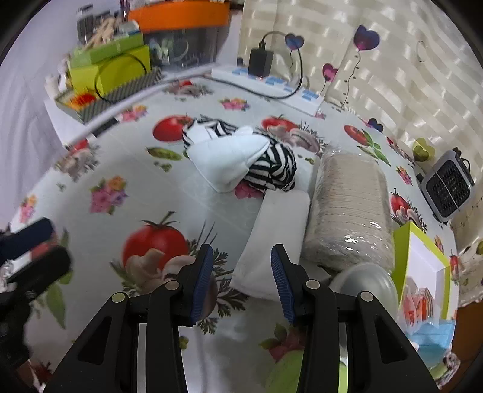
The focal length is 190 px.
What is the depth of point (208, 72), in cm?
38.7
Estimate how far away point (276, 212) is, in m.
0.163
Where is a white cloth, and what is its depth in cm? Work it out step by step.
Position in the image: (280, 221)
Edge pixels: (251, 232), (300, 253)
Apparent size = sqrt((300 - 251)^2 + (253 - 232)^2) = 53 px
Real size ≈ 4.4 cm
Depth = focal length * real size / apparent size = 190 * 4.4 / 53 = 15.8 cm
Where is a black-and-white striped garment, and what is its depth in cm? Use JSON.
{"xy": [274, 171], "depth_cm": 18.5}
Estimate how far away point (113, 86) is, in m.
0.274
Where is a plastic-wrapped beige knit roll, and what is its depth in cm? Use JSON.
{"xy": [349, 229], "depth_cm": 11.7}
